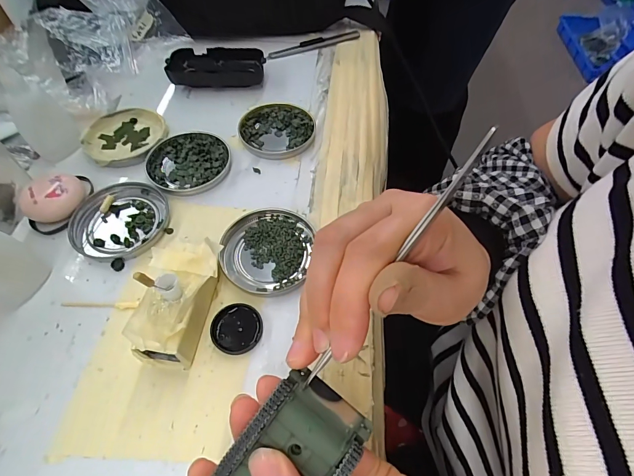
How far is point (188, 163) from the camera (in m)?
0.34
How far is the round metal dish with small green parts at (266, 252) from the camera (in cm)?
28.7
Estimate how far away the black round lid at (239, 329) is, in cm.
25.3
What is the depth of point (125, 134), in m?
0.36
